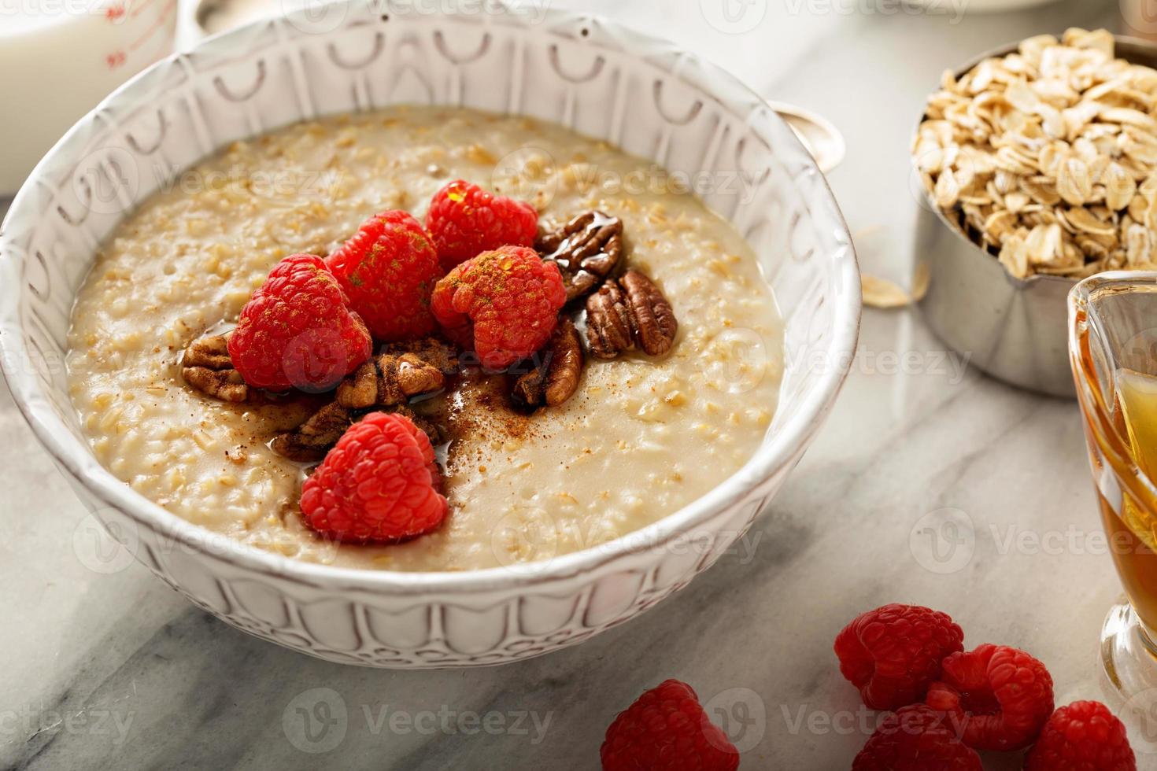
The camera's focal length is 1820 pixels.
Query: Find the true width of the red raspberry seen at <375, 485>. (Unit: millimeters) Number only.
Result: 20
Query: In the real world, how long is the oatmeal porridge seen at <491, 443>? (Unit: millimeters) Number only.
Result: 131
Query: Give me the direct distance from the oatmeal porridge seen at <491, 443> to the toasted pecan seen at <552, 371>. (Unit: millimeters) Number only.
Result: 20
